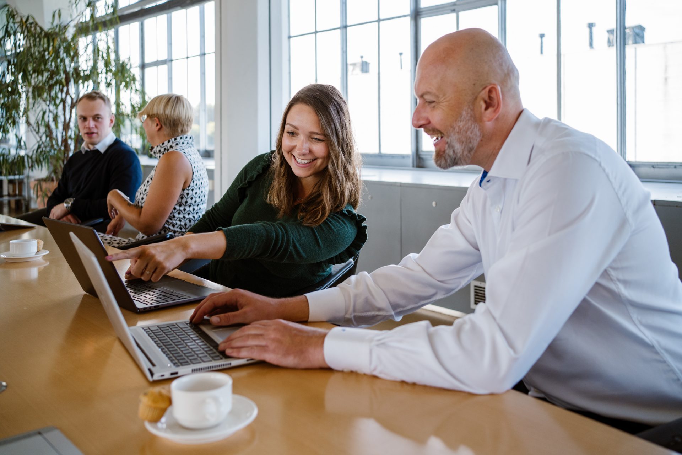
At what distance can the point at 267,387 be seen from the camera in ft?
3.38

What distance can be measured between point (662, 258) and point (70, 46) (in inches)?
219

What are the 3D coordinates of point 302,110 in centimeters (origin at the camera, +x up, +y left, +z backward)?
(41, 13, -207)

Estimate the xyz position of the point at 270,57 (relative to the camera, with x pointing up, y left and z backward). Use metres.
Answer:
(1.32, 0.55, -4.64)

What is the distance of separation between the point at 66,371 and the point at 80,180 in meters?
3.50

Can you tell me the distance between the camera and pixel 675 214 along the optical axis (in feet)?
8.05

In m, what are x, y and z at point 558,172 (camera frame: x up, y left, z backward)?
(0.11, -0.42, -1.16)

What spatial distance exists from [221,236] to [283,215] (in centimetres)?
41

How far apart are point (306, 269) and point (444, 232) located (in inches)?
25.9

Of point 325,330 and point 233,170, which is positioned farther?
point 233,170

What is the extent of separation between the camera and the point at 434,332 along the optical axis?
3.54 feet

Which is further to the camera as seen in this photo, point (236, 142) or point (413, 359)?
point (236, 142)

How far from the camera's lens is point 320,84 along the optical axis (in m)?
2.11

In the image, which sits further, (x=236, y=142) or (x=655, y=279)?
(x=236, y=142)

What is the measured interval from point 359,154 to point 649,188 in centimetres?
173

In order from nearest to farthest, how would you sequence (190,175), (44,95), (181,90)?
(190,175) < (44,95) < (181,90)

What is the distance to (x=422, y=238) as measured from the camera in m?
3.38

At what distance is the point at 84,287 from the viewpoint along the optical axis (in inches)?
67.8

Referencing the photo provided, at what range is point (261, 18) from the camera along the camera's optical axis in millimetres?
4547

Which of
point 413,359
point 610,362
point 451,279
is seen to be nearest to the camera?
point 413,359

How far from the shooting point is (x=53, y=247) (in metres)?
2.54

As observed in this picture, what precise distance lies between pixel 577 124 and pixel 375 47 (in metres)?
1.93

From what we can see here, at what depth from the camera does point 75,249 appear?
4.99ft
